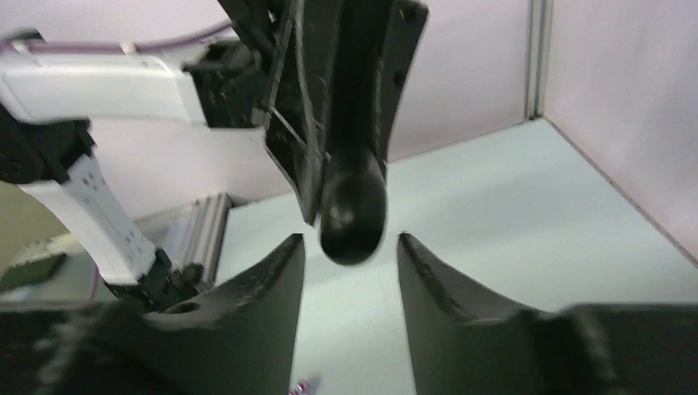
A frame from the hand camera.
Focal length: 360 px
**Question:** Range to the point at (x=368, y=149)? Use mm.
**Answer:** 161 millimetres, roughly.

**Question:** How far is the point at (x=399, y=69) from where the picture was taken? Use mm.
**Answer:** Around 188 millimetres.

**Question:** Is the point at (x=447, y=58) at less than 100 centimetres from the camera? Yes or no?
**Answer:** yes

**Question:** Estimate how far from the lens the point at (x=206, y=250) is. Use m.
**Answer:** About 0.729 metres from the camera.

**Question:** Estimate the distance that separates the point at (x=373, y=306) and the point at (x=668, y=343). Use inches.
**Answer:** ~20.6 inches

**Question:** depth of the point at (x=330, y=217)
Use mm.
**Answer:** It's roughly 121 millimetres from the lens.

